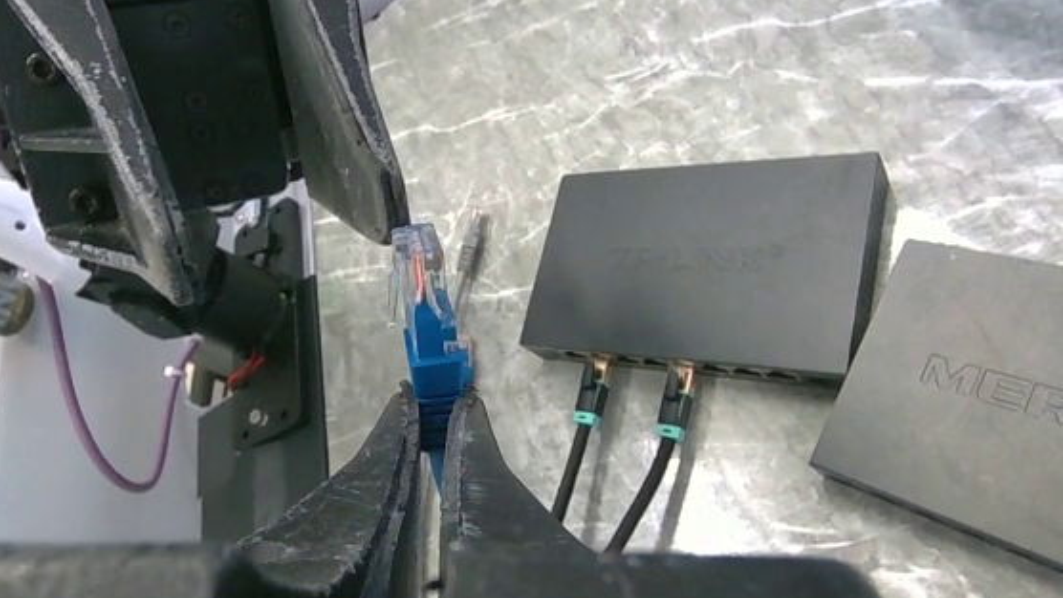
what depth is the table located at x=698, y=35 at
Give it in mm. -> ~426 millimetres
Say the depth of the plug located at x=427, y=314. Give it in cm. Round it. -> ~13 centimetres
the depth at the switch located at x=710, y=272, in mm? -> ~341 millimetres
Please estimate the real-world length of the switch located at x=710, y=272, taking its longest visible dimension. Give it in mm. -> ~161 millimetres
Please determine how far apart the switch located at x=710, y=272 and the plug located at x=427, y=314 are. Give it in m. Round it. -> ~0.24 metres
